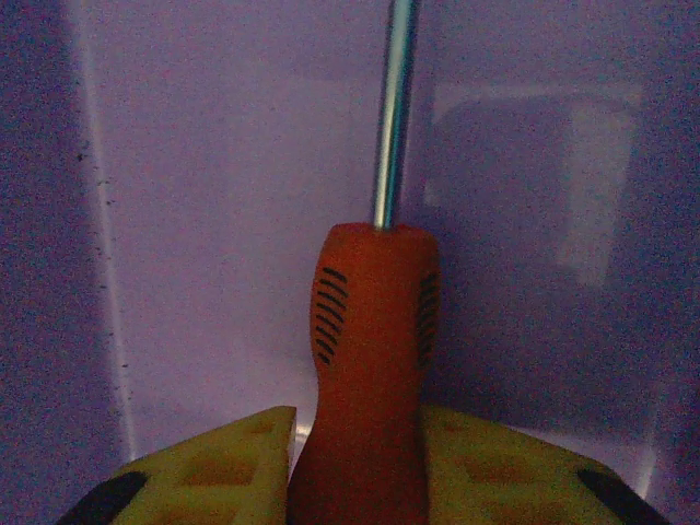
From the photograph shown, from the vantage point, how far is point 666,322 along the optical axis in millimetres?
81

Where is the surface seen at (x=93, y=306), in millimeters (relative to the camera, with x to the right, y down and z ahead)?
(-73, 11, 120)

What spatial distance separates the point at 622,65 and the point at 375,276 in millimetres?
58

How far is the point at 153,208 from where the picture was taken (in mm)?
107

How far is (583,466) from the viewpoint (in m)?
0.063

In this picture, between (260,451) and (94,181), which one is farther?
(94,181)

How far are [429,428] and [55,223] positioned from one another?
10.4 cm

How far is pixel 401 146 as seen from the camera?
0.074 m

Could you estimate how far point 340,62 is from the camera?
3.36 inches

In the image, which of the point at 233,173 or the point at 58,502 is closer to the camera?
the point at 233,173

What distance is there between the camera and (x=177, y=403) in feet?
0.393

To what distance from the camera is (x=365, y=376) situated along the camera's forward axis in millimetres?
69

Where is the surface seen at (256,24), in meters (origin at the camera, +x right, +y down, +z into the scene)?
(-0.020, -0.050, 0.088)

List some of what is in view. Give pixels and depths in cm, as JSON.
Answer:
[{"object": "orange screwdriver", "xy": [372, 350], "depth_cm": 6.8}]

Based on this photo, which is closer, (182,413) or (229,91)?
(229,91)

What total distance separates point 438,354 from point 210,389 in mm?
62

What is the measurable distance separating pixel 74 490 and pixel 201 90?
0.121 meters

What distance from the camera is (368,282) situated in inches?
2.71
